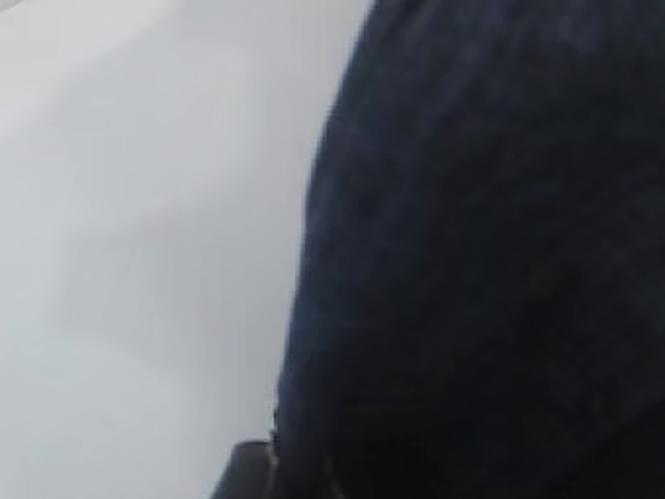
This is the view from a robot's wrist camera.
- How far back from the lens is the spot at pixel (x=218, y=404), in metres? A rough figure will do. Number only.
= 0.27
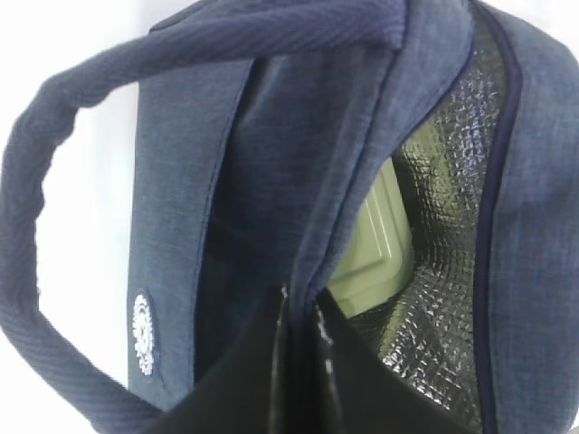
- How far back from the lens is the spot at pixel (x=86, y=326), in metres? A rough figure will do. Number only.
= 0.27
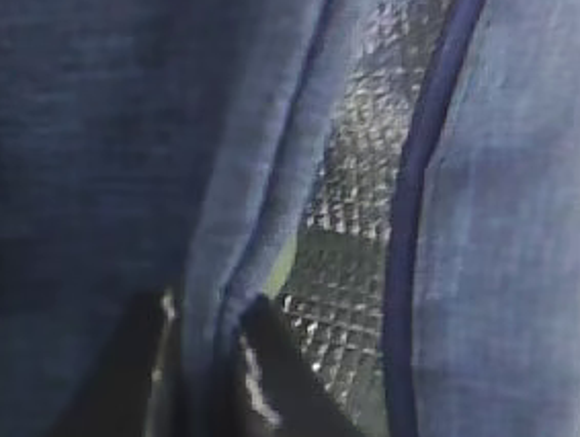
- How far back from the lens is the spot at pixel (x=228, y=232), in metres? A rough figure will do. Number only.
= 0.11
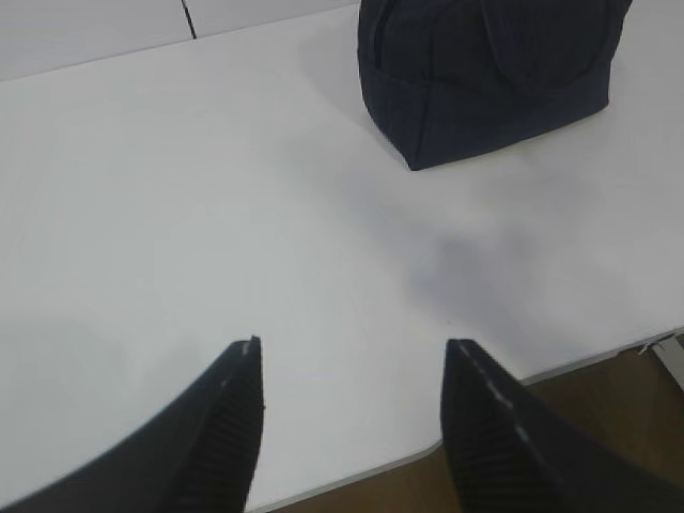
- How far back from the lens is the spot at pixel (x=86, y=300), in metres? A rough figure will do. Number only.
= 0.44
